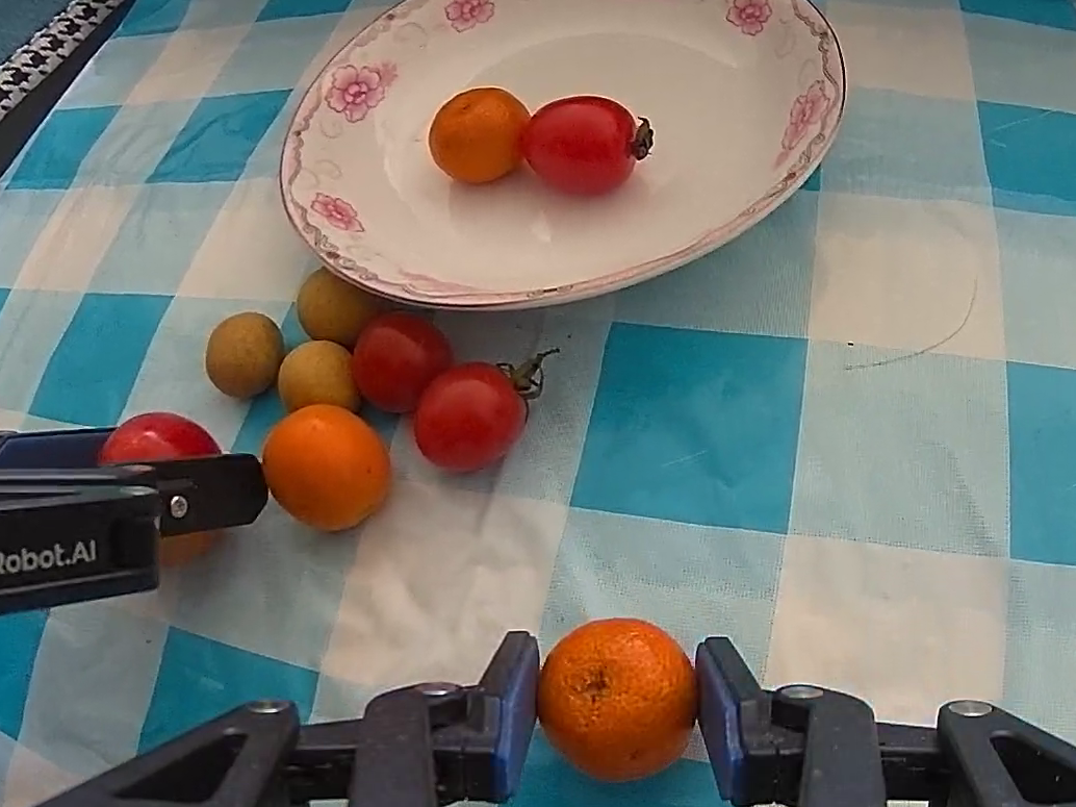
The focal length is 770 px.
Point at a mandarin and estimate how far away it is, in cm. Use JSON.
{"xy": [615, 687], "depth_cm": 13.0}
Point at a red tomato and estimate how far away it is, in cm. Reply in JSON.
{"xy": [581, 147], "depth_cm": 21.4}
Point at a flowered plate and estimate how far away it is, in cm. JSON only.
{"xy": [696, 39], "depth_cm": 25.1}
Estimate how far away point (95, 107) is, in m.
0.31
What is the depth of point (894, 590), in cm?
17.6
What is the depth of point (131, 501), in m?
0.13
